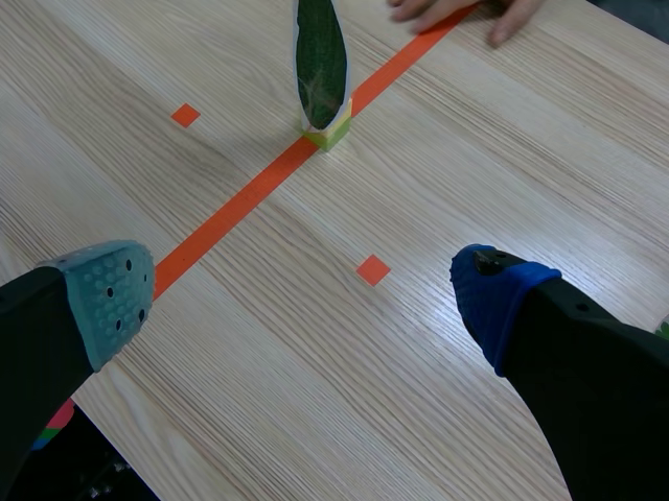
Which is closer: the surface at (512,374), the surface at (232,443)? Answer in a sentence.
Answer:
Of the surface at (512,374) and the surface at (232,443), the one in front from the camera's view is the surface at (512,374).
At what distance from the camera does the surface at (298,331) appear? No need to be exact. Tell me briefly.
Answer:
The camera depth at the surface at (298,331) is 30 centimetres.
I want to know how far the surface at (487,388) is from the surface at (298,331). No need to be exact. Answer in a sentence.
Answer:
The real-world distance between the surface at (487,388) and the surface at (298,331) is approximately 14 centimetres.
